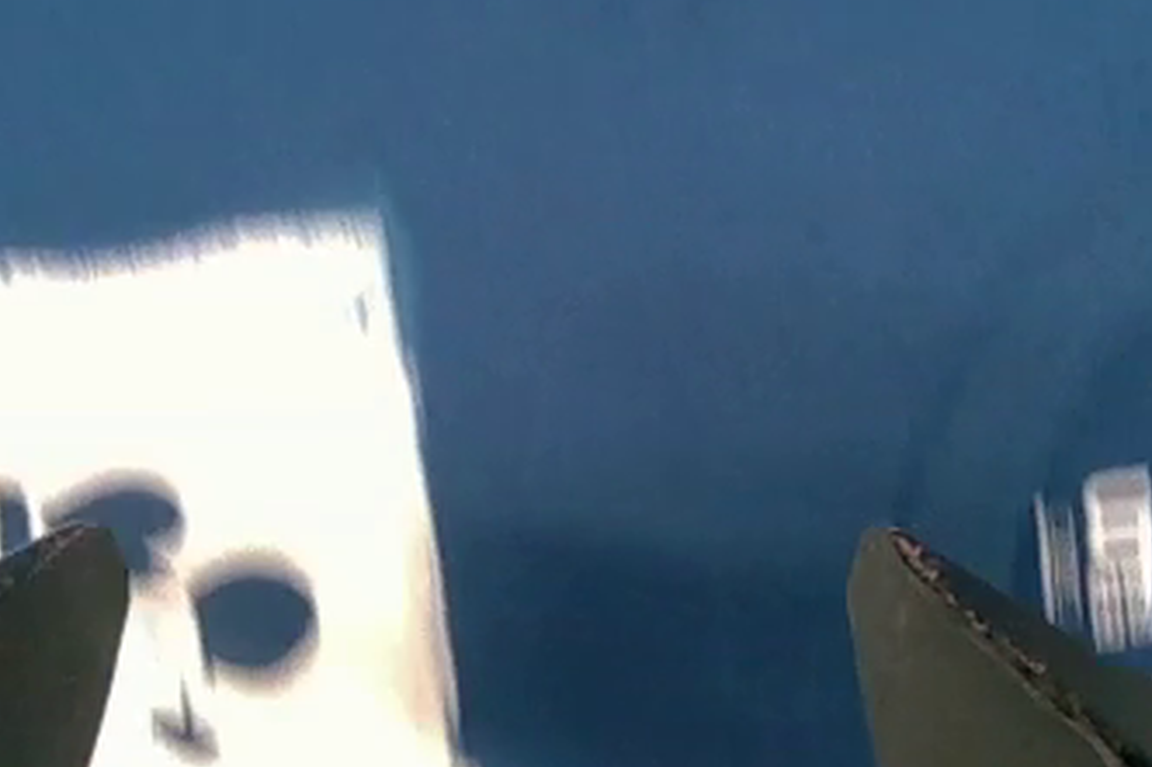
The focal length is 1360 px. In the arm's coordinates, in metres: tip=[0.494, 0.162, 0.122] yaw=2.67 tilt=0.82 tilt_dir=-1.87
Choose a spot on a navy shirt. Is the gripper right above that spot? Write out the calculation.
Navy shirt: pixel (490, 102)
Going straight down, the gripper lands at: (613, 453)
Offset right in the picture ≈ -0.023 m
Offset up in the picture ≈ 0.065 m
Picture right, in the arm's axes = (cos(yaw), sin(yaw)) = (cos(2.67), sin(2.67)) = (-0.891, 0.454)
Picture up, in the arm's axes = (-sin(yaw), cos(yaw)) = (-0.454, -0.891)
Move = offset right * picture right + offset up * picture up = -0.023 * (-0.891, 0.454) + 0.065 * (-0.454, -0.891) = (-0.009, -0.068) m
New position = tip + move = (0.494, 0.162) + (-0.009, -0.068) = (0.485, 0.094) m
Length of the move = sqrt((-0.009)^2 + (-0.068)^2) = 0.069 m
Lined up (within 0.02 m)? 0.069 >= 0.02, so no
